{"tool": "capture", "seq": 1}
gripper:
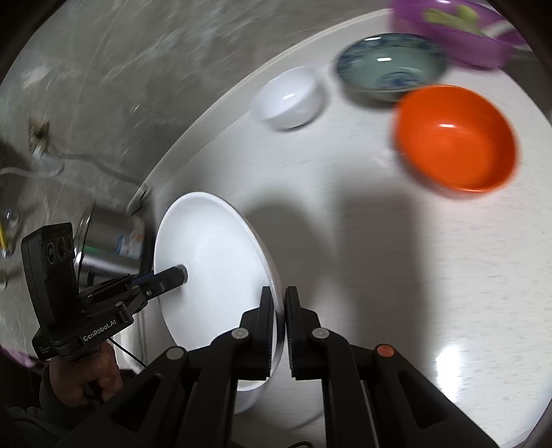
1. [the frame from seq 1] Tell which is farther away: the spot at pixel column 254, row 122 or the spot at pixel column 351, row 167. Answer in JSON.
{"result": "spot at pixel column 254, row 122"}
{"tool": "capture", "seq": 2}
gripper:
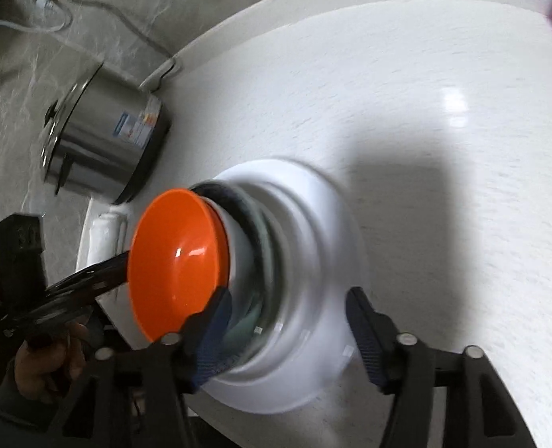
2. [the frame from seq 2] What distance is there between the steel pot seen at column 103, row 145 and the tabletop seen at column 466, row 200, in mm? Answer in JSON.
{"result_mm": 465}
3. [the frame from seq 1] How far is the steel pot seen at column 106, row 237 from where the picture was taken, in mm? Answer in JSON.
{"result_mm": 376}
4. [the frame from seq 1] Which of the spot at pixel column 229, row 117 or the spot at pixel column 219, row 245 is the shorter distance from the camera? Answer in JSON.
{"result": "spot at pixel column 219, row 245"}
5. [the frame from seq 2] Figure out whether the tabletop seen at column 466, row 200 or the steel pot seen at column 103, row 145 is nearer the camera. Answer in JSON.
{"result": "tabletop"}
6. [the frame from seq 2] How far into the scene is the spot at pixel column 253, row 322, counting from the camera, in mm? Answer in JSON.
{"result_mm": 142}
